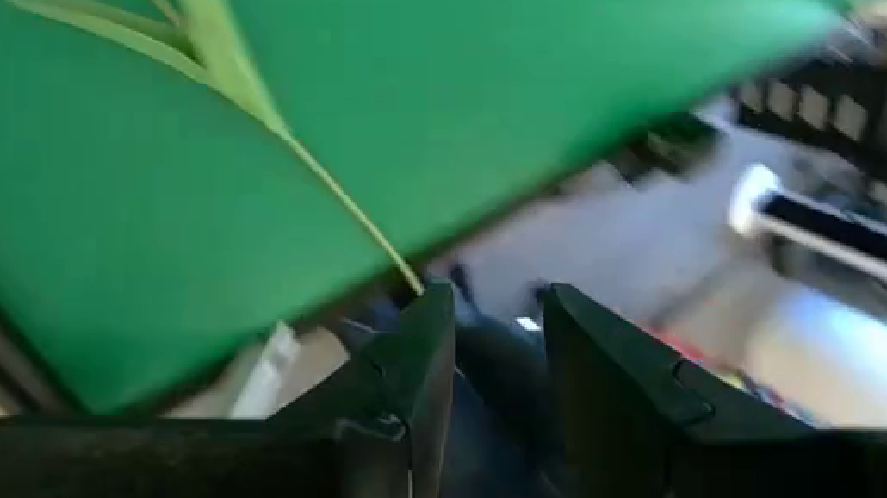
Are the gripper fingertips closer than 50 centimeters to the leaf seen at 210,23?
Yep.
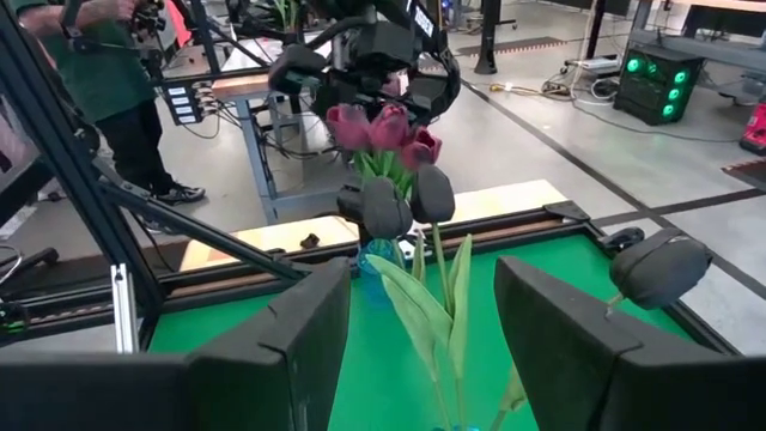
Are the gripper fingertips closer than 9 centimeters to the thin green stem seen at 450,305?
Nope.
